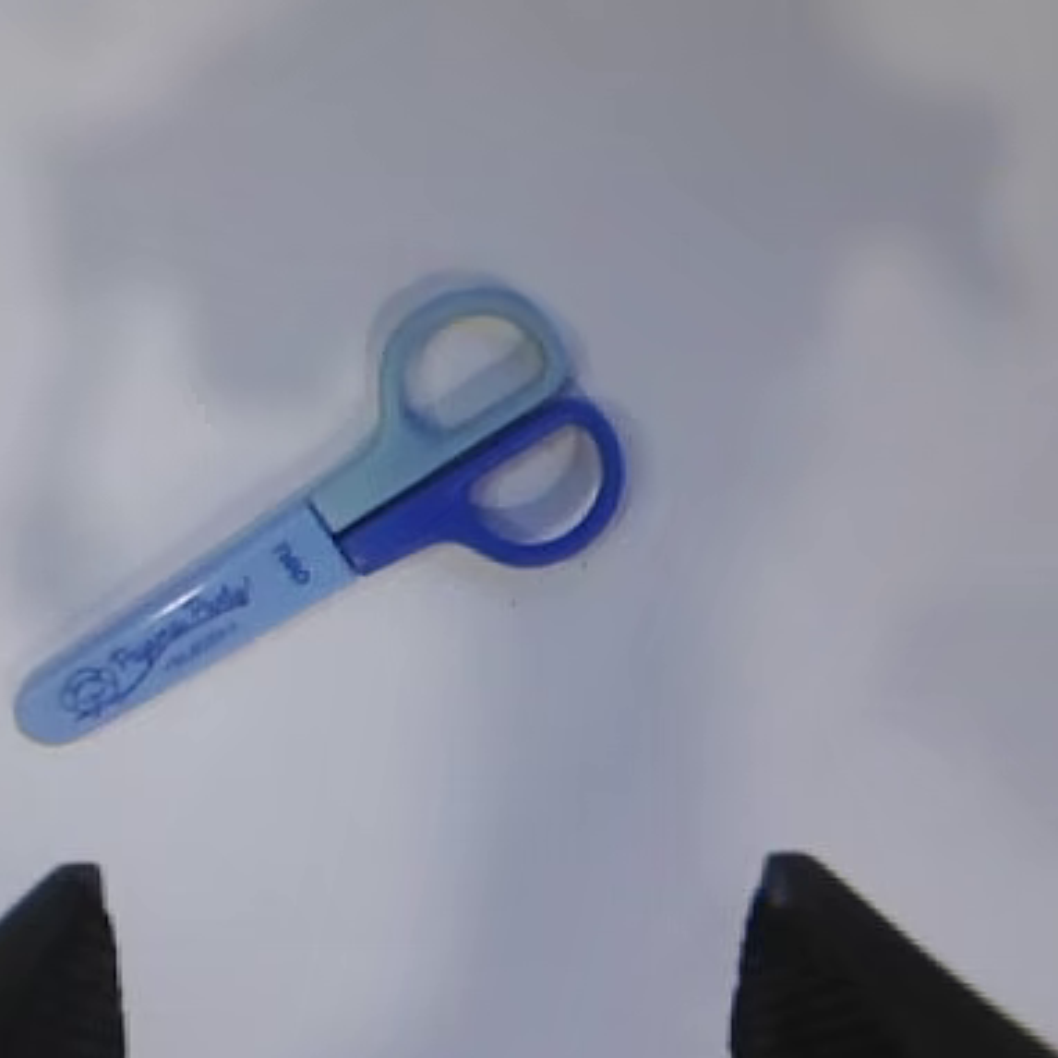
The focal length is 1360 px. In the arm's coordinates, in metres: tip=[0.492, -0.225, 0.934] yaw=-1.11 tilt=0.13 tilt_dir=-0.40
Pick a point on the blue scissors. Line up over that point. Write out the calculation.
Blue scissors: pixel (325, 541)
Where the gripper would land: (341, 506)
Gap right in the image ≈ -0.003 m
Gap up in the image ≈ -0.005 m
Image right, in the arm's axes = (cos(yaw), sin(yaw)) = (cos(-1.11), sin(-1.11)) = (0.445, -0.896)
Image up, in the arm's axes = (-sin(yaw), cos(yaw)) = (0.896, 0.445)
Move = gap right × image right + gap up × image up = -0.003 × (0.445, -0.896) + (-0.005) × (0.896, 0.445) = (-0.006, 0.000) m
New position = tip + move = (0.492, -0.225) + (-0.006, 0.000) = (0.486, -0.225) m
Distance to move = √((-0.006)² + 0.000²) = 0.006 m
Already lined up (within 0.02 m)? 0.006 < 0.02, so yes
